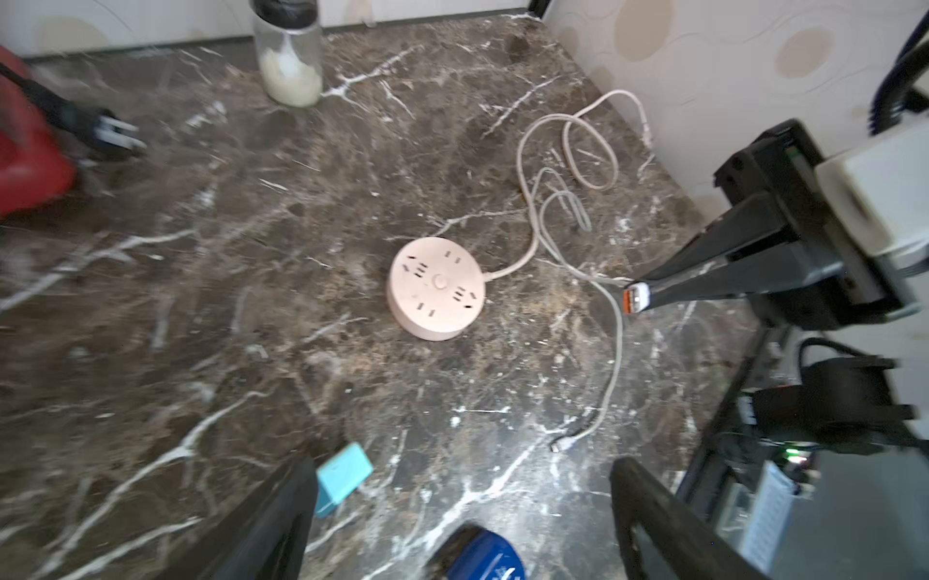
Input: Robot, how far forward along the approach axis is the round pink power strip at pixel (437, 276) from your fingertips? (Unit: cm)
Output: It's 24.3 centimetres.
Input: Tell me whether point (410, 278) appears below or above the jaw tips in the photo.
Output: Point (410, 278) appears above the jaw tips in the photo.
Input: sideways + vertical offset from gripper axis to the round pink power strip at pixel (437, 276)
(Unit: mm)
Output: Go 25 millimetres left and 54 millimetres down.
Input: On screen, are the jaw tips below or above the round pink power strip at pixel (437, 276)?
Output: In the 2D image, the jaw tips are below the round pink power strip at pixel (437, 276).
